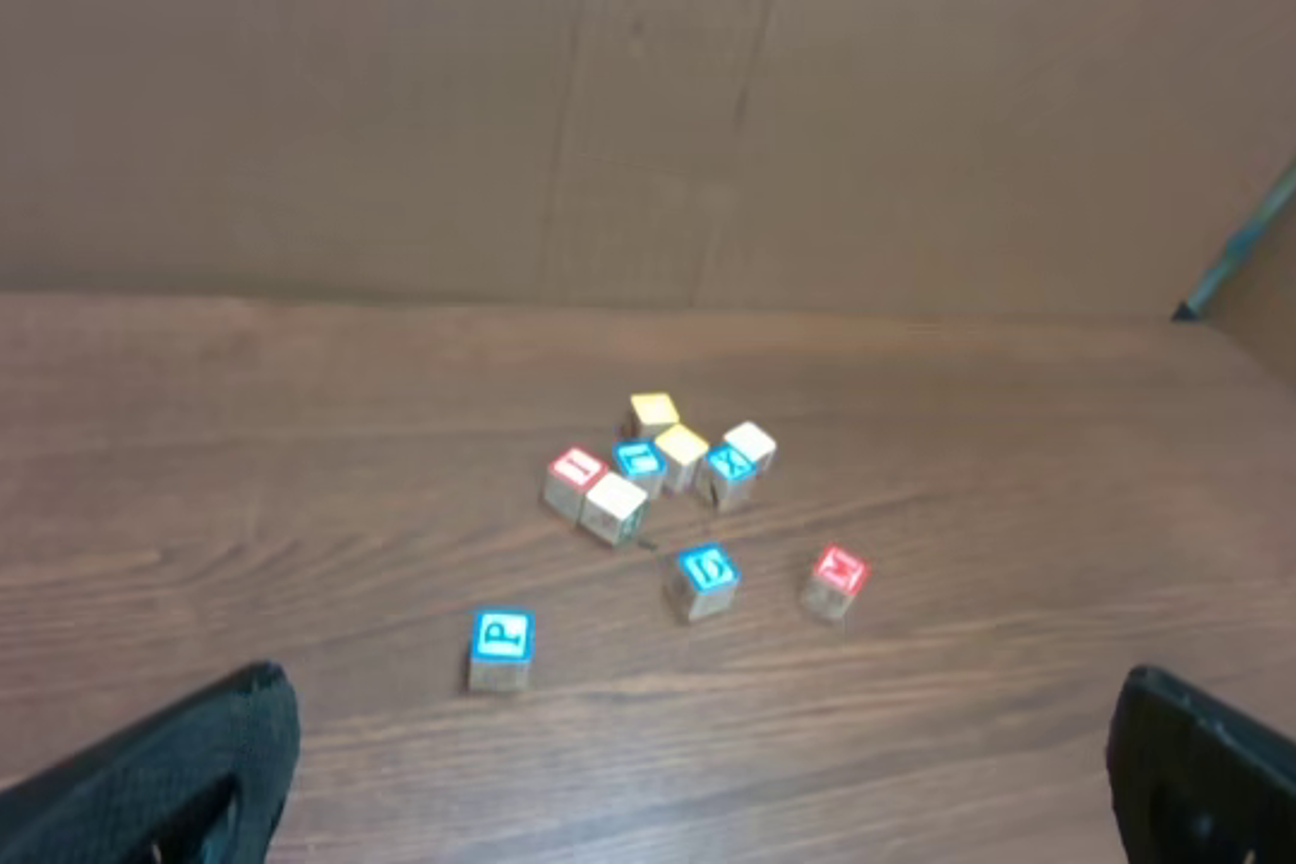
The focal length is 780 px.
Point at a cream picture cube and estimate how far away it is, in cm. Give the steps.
Pixel: (618, 500)
Edges: (597, 533), (630, 483)
Span in the image = √((630 − 597)² + (533 − 483)²) = 60 px
Actual span ≈ 3.8 cm
Distance = focal length × actual span ÷ span in the image = 780 × 3.8 ÷ 60 = 49.4 cm
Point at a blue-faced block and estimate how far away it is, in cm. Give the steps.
Pixel: (702, 584)
Edges: (668, 593), (736, 569)
Span in the image = √((736 − 668)² + (593 − 569)²) = 72 px
Actual span ≈ 4.4 cm
Distance = focal length × actual span ÷ span in the image = 780 × 4.4 ÷ 72 = 47.7 cm
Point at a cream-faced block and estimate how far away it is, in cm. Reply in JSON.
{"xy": [750, 440], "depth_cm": 56.8}
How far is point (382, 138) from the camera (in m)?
0.57
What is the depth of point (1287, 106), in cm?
79.8
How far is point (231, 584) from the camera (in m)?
0.42
